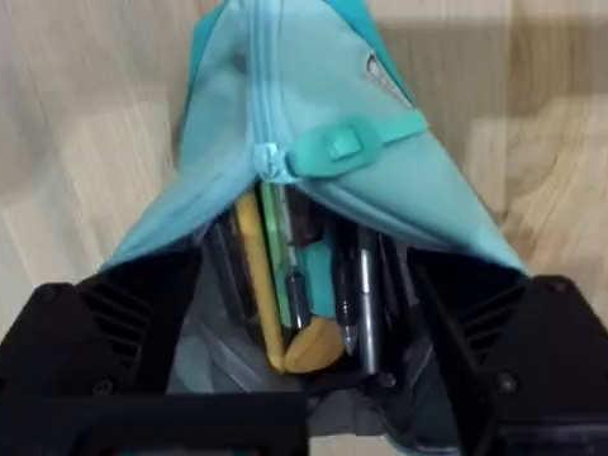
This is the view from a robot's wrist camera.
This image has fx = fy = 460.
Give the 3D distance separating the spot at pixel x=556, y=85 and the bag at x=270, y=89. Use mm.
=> 128 millimeters
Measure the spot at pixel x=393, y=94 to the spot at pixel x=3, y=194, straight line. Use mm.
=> 229 millimeters
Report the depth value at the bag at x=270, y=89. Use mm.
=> 179 millimeters
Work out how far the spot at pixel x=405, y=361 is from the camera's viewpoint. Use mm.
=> 234 millimeters
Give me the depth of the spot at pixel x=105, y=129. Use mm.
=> 243 millimeters
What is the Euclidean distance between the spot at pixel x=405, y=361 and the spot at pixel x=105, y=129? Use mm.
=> 196 millimeters
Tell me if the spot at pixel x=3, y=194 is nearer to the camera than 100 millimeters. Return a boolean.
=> False
